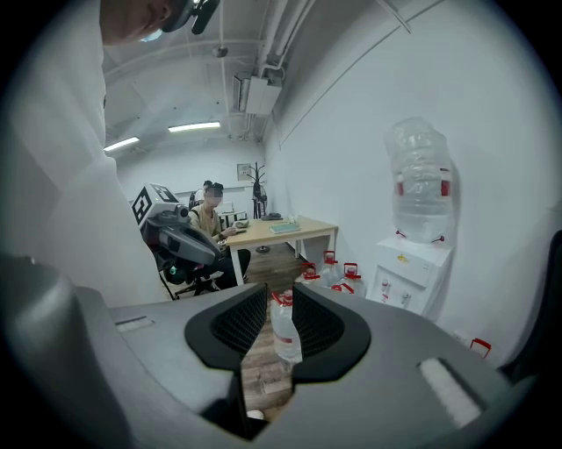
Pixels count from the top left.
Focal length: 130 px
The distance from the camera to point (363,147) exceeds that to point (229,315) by 2.5 ft.
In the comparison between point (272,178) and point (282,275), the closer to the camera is point (282,275).
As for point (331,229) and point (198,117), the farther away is point (198,117).
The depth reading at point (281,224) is 4.6 ft.
